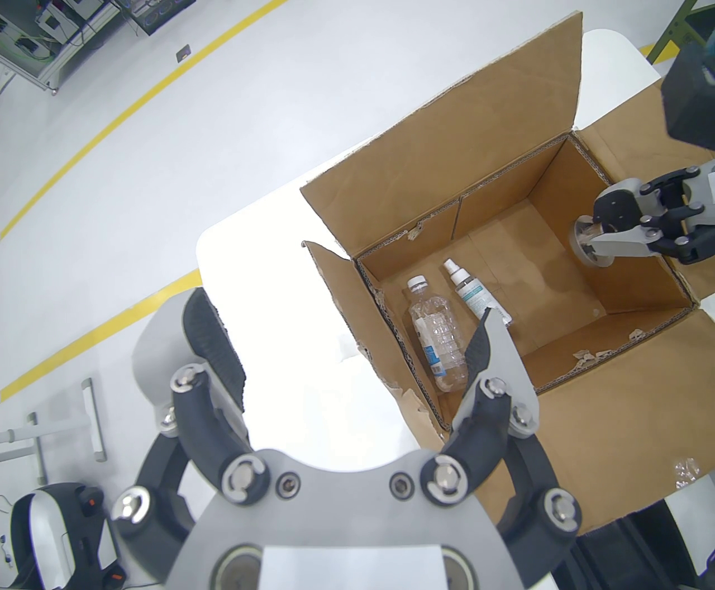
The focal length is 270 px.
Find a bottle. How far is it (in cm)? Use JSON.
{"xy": [433, 318], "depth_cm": 41.6}
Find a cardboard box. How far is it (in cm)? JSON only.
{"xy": [485, 179], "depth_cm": 32.1}
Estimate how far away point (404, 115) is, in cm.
118.7
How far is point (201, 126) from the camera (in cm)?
151.3
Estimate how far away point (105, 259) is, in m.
1.580
